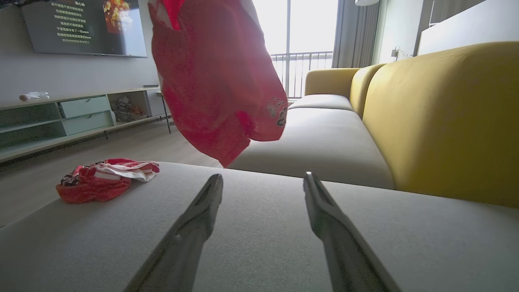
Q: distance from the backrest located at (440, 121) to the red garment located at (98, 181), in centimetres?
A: 73 cm.
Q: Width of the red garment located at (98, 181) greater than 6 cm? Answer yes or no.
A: Yes.
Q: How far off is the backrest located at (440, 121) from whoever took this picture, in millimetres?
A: 422 mm.
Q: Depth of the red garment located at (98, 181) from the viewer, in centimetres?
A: 40 cm.
